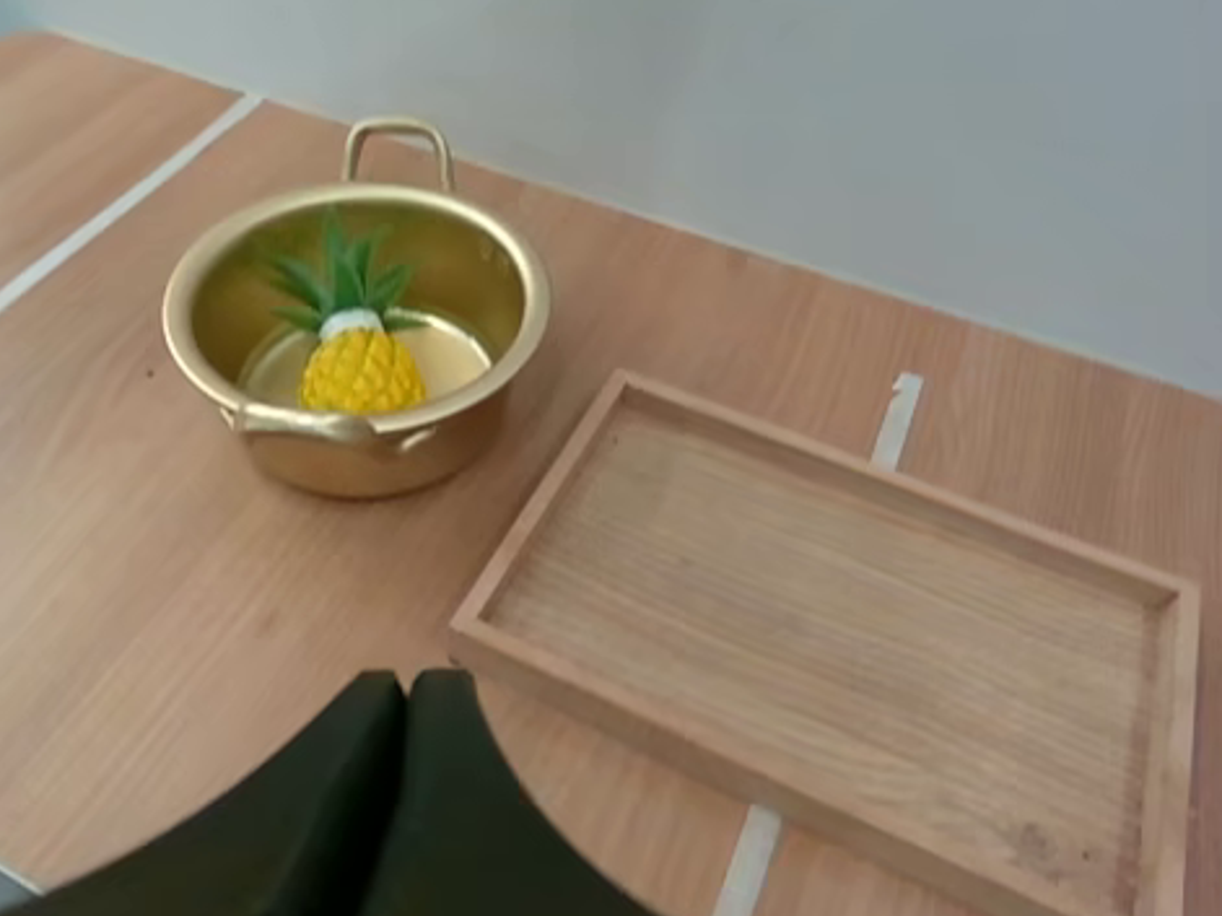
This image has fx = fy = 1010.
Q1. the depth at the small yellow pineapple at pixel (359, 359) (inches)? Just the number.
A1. 17.3

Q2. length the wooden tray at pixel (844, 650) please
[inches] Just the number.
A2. 10.3

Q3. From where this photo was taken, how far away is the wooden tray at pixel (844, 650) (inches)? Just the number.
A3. 15.7

